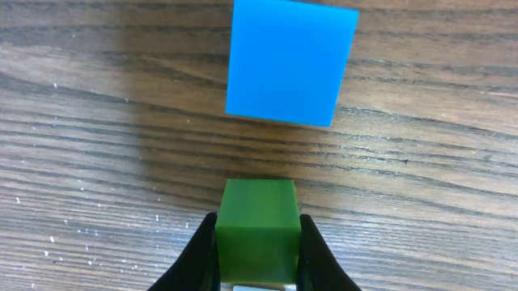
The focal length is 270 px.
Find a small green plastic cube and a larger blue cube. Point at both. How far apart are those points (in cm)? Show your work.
Small green plastic cube: pixel (257, 223), depth ~ 8.1 cm
Larger blue cube: pixel (292, 35), depth ~ 5.9 cm
Difference in the image plane ~ 4.9 cm
Depth difference = 8.1 - 5.9 = 2.2 cm
Total distance = sqrt(difference in the image plane**2 + depth difference**2) = sqrt(4.9**2 + 2.2**2) = 5.4 cm
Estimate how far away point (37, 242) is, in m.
0.123
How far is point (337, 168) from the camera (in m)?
0.100
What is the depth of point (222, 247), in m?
0.083
